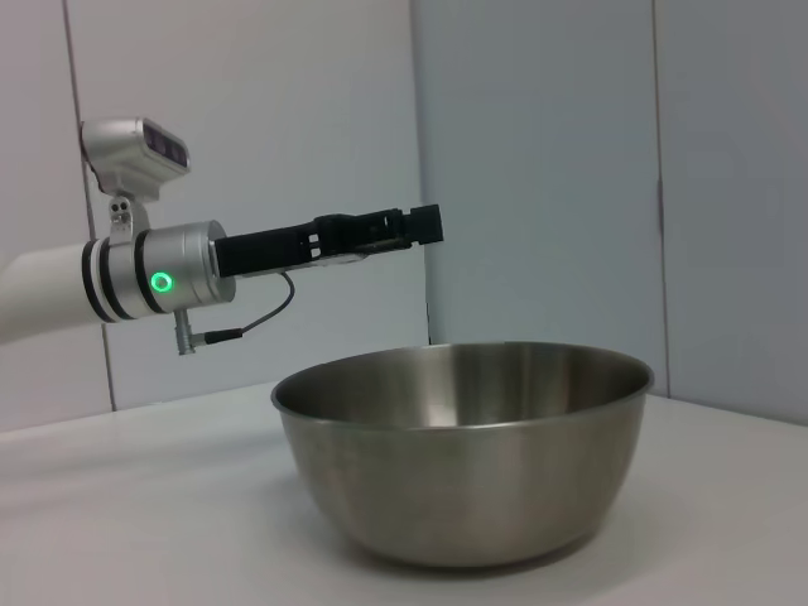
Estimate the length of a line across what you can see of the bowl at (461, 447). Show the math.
Actual span ~ 17.8 cm
Edges: (296, 460), (634, 451)
Apparent span = sqrt((634 - 296)**2 + (460 - 451)**2) = 338 px
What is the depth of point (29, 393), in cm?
77.4
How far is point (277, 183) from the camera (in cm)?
89.0
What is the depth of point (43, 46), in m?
0.746
